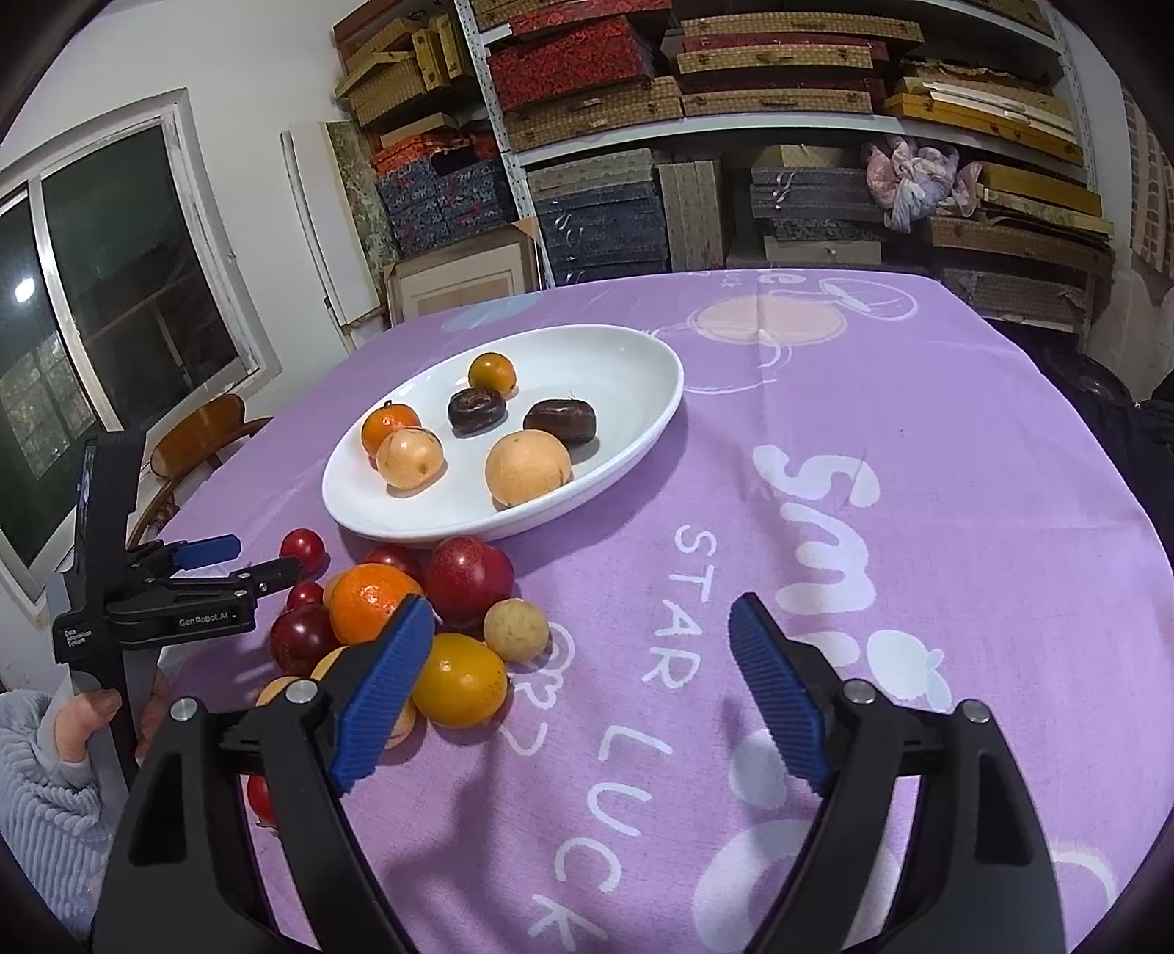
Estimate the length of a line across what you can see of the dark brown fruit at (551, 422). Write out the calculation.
True size ≈ 4.2 cm
Edge pixels: (523, 422), (596, 422)
Apparent size = 596 − 523 = 73 px
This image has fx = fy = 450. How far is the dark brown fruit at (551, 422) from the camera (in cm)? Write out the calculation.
Distance = focal length × true size / apparent size = 450 × 4.2 / 73 = 25.9 cm
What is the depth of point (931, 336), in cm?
32.0
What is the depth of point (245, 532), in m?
0.325
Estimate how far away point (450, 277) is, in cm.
137.9
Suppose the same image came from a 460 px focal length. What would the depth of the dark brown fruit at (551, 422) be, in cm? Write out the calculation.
Distance = focal length × true size / apparent size = 460 × 4.2 / 73 = 26.5 cm
